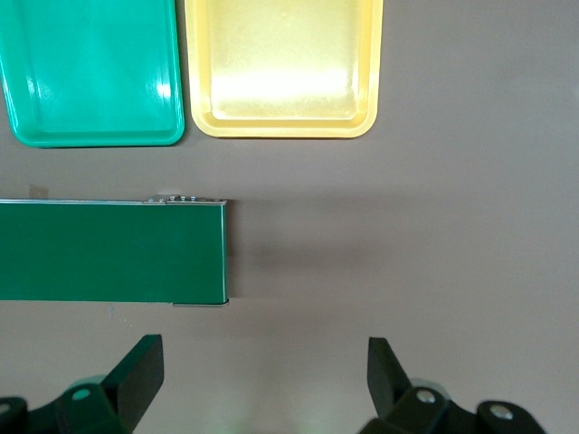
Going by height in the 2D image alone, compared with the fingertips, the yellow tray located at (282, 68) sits higher.
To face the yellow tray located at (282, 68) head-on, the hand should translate 0.1 cm right and 23.7 cm up.
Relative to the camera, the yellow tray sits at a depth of 50.9 cm.
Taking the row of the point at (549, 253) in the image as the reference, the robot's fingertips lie below it.
